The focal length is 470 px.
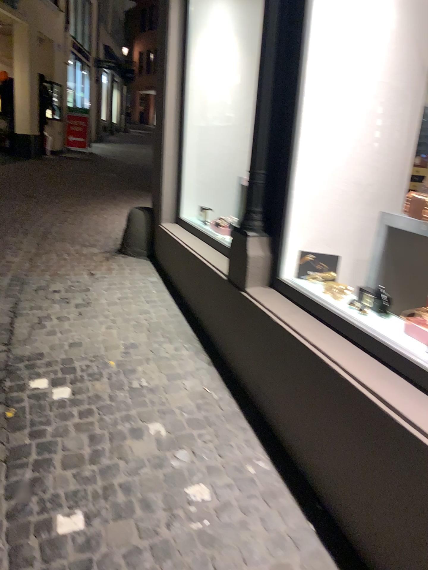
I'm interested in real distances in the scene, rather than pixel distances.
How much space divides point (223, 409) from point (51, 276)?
2181 mm

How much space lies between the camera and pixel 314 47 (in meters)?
2.23

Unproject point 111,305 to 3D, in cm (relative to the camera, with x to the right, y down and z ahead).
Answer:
(-75, 19, 350)

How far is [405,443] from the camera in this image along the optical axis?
138 cm

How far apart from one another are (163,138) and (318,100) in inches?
83.7

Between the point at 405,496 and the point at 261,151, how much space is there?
5.53ft

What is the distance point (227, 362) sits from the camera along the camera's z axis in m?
2.74

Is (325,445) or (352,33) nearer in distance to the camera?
(325,445)

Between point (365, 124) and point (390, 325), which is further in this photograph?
point (365, 124)

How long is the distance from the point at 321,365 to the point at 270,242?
869 millimetres

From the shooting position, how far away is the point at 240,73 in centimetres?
414

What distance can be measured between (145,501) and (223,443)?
470 mm

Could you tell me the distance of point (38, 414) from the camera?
2.19 meters

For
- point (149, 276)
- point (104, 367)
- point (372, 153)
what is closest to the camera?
point (372, 153)

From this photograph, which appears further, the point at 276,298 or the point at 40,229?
the point at 40,229

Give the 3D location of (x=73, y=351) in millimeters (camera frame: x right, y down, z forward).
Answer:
(-827, 434, 2803)

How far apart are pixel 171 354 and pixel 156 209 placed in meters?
1.94

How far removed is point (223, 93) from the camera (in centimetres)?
412

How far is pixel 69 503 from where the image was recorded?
1.72 metres

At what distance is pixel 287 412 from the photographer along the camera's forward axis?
206cm

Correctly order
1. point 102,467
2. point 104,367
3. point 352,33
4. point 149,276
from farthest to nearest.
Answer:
point 149,276 → point 104,367 → point 352,33 → point 102,467

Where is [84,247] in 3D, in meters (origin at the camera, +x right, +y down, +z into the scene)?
(-1.24, -0.30, 4.55)

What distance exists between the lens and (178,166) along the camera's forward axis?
4.24 meters
